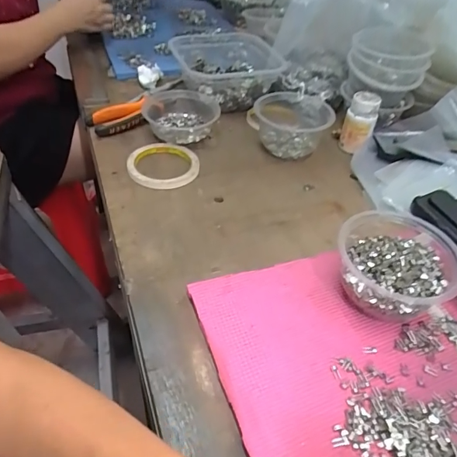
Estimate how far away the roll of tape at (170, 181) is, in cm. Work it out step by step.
Endpoints: (126, 166), (199, 166)
Physical size ~ 10.2 cm
Size in the image = 199 - 126 = 73 px
Focal length ~ 420 px
Distance from the camera = focal length * physical size / size in the image = 420 * 10.2 / 73 = 58.7 cm
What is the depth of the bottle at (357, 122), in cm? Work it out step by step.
Endpoints: (370, 91), (349, 153)
Physical size ~ 9.7 cm
Size in the image = sqrt((370 - 349)**2 + (153 - 91)**2) = 65 px
Distance from the camera = focal length * physical size / size in the image = 420 * 9.7 / 65 = 62.7 cm
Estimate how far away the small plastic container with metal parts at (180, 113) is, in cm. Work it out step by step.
Endpoints: (142, 114), (220, 114)
Physical size ~ 12.2 cm
Size in the image = 220 - 142 = 78 px
Distance from the camera = focal length * physical size / size in the image = 420 * 12.2 / 78 = 65.7 cm
